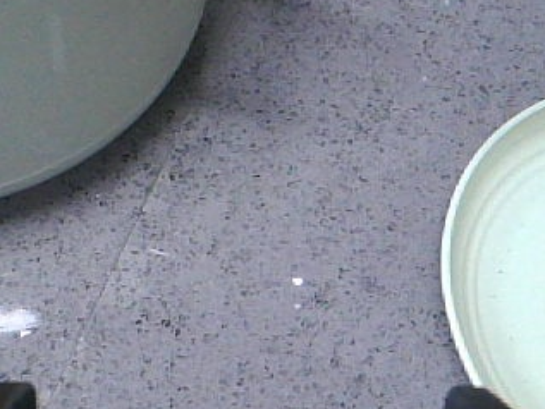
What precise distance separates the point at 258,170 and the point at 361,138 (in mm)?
51

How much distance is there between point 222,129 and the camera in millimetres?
383

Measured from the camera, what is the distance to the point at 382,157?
38.5 cm

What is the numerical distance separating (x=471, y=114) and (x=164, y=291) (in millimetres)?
167

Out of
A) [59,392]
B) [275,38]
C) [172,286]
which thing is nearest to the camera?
[59,392]

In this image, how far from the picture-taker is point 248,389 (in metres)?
0.330

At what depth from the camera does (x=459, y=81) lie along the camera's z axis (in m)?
0.408

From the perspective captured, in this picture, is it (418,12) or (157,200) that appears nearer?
(157,200)

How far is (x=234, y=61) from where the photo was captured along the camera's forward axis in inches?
15.80

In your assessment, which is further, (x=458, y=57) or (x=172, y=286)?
(x=458, y=57)

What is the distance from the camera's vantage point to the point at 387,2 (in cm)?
42.7

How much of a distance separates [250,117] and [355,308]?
3.97 inches

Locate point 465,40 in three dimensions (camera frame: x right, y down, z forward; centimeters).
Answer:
(9.4, -8.0, 42.0)

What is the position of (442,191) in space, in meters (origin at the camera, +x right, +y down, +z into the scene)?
(0.076, -0.006, 0.379)

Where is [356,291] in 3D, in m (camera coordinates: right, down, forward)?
(0.035, 0.036, 0.353)

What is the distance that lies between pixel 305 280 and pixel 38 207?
11.6cm

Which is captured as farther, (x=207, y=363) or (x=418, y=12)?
(x=418, y=12)

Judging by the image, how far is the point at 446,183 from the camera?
1.252 ft

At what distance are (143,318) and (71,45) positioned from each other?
0.381 feet

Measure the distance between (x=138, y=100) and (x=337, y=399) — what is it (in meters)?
0.142

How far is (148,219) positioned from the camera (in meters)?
0.359

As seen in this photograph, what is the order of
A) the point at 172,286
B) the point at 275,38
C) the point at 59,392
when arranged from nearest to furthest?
the point at 59,392
the point at 172,286
the point at 275,38

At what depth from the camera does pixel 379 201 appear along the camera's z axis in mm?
374
